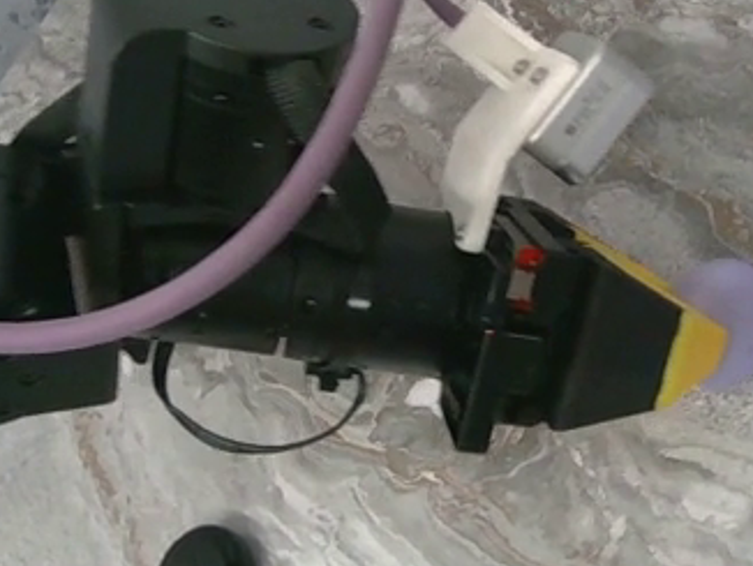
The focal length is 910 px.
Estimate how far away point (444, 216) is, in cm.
29.1
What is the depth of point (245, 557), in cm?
40.1
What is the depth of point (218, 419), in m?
0.46
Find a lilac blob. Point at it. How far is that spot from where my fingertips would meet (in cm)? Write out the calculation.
Where the fingertips would meet: pixel (417, 513), depth ≈ 9.3 cm
Lilac blob: pixel (735, 292), depth ≈ 32.5 cm
Forward = object depth - fingertip depth = 32.5 - 9.3 = 23.2 cm
Right of the fingertips ≈ 11.7 cm
Down from the fingertips ≈ 0.8 cm
Total distance = sqrt(forward^2 + right^2 + down^2) = sqrt(23.2^2 + 11.7^2 + 0.8^2) = 26.0 cm
